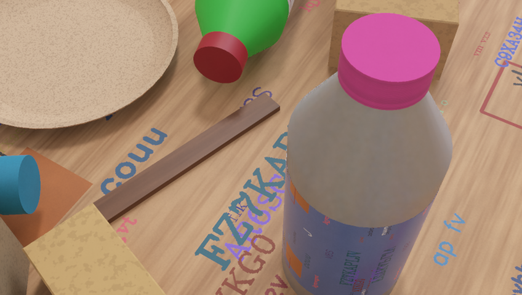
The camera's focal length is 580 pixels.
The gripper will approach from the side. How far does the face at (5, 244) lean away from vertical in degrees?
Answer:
0
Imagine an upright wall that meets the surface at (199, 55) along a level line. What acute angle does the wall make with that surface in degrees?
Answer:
0
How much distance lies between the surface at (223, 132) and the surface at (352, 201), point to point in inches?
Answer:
6.2
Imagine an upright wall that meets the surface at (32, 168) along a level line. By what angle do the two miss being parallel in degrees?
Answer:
0
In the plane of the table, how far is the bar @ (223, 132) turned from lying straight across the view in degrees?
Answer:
40
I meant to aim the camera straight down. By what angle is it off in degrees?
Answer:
36
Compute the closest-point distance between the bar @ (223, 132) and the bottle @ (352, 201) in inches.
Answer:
2.5
